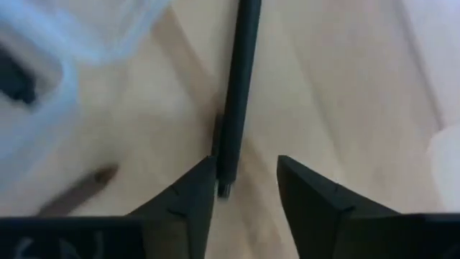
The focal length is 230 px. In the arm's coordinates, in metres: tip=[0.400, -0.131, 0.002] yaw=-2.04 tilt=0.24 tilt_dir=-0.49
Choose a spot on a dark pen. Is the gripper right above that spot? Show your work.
Dark pen: at (237, 85)
Spot straight below the gripper: (249, 161)
Gap right in the picture ≈ -0.006 m
Gap up in the picture ≈ 0.039 m
Picture right, in the arm's axes = (cos(yaw), sin(yaw)) = (cos(-2.04), sin(-2.04)) = (-0.452, -0.892)
Picture up, in the arm's axes = (-sin(yaw), cos(yaw)) = (0.892, -0.452)
Move = gap right × picture right + gap up × picture up = -0.006 × (-0.452, -0.892) + 0.039 × (0.892, -0.452) = (0.037, -0.012) m
Target = tip + move = (0.400, -0.131) + (0.037, -0.012) = (0.437, -0.143) m
Distance to move = √(0.037² + (-0.012)²) = 0.039 m
Lined up (within 0.02 m)? 0.039 ≥ 0.02, so no
